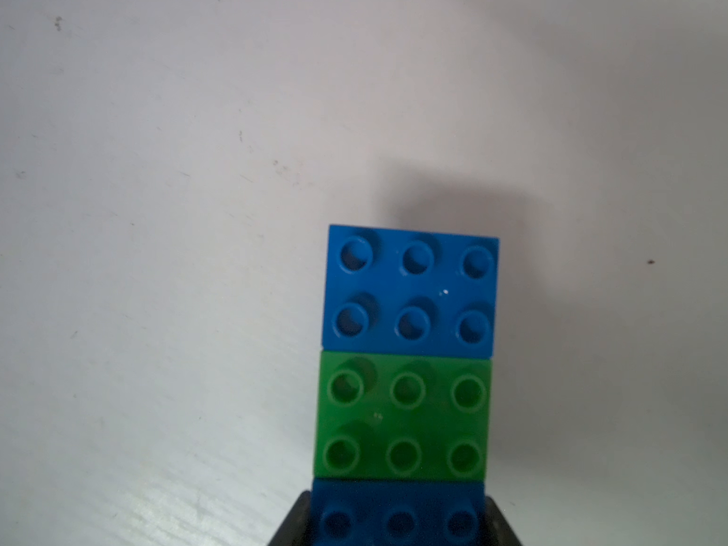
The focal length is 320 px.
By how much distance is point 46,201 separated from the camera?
12.9 cm

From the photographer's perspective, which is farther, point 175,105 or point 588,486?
point 175,105

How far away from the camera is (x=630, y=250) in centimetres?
12.1

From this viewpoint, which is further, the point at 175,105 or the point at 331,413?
the point at 175,105

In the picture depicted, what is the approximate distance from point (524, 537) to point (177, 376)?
0.14m

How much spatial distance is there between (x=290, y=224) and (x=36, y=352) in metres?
0.10

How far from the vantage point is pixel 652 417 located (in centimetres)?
11.3

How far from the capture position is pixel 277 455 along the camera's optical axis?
11.7cm

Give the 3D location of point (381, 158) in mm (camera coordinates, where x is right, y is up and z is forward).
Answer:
(8, 43, 128)

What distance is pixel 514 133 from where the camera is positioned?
0.13 m

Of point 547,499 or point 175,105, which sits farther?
point 175,105

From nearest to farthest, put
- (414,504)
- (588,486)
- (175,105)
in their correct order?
(414,504)
(588,486)
(175,105)

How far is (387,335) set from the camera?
8.0cm

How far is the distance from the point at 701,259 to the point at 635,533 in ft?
0.35

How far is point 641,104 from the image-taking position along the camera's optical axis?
0.422 feet

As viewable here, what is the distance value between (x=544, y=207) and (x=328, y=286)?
98 millimetres

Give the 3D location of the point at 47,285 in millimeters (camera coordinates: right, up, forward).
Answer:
(-112, -4, 126)

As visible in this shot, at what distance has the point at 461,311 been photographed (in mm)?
80

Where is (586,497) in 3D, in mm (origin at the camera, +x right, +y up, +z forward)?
(85, -80, 111)

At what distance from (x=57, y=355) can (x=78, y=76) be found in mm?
98

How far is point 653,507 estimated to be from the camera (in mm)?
110

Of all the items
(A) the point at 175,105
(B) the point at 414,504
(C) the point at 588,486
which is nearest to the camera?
(B) the point at 414,504

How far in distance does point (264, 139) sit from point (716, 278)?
0.20 metres
